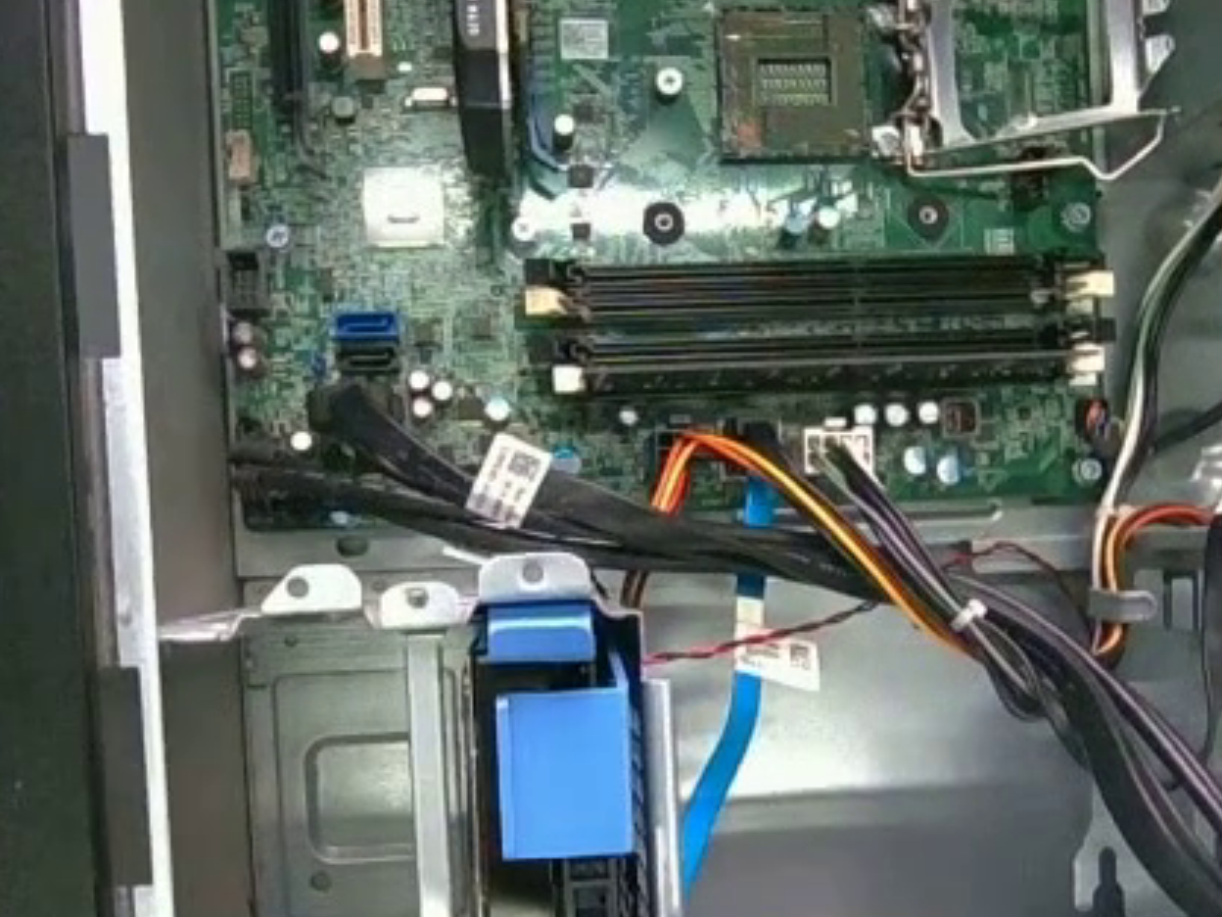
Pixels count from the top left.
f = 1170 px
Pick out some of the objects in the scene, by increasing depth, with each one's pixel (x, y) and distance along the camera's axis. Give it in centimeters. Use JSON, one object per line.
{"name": "blue plastic latch", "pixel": [530, 633], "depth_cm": 17.8}
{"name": "blue plastic latch", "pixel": [565, 759], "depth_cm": 18.3}
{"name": "black cable bundle", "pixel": [583, 518], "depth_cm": 25.5}
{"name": "black RAM slot", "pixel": [635, 365], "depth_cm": 30.9}
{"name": "yellow cable", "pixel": [1123, 527], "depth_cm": 31.3}
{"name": "black RAM slot", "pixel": [821, 289], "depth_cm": 31.9}

